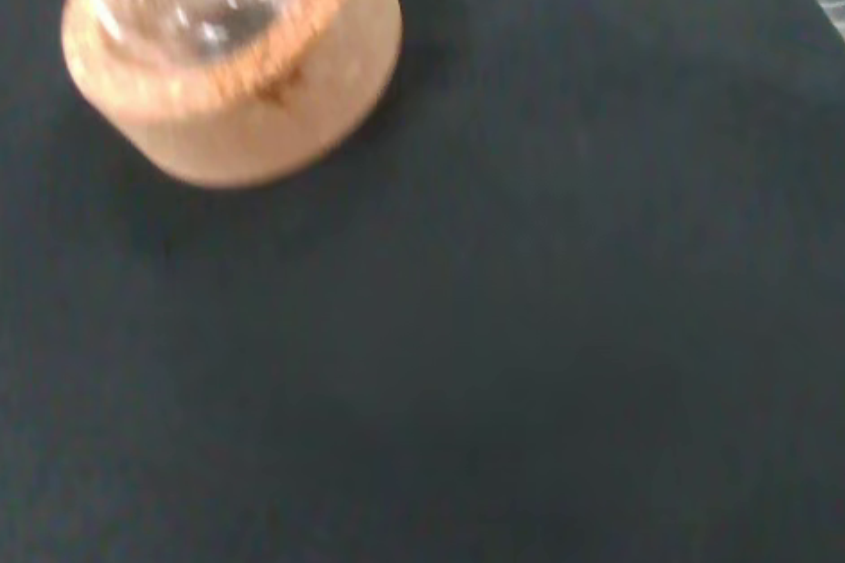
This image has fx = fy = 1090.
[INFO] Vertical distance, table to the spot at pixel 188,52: 0.029 meters
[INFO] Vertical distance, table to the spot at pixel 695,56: 0.000 meters
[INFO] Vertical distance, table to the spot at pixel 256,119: 0.017 meters
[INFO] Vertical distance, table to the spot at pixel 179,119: 0.024 meters
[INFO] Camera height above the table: 0.207 meters
